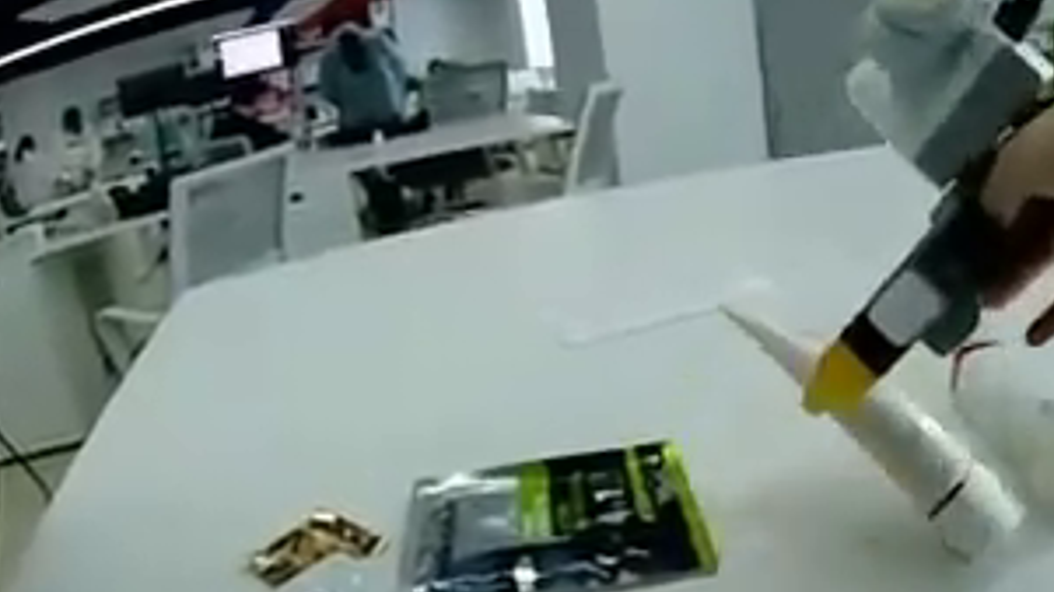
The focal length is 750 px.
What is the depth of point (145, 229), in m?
2.21
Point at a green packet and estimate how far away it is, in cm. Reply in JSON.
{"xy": [569, 523], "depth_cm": 38.7}
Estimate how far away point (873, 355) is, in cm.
29.0
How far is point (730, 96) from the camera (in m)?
3.14
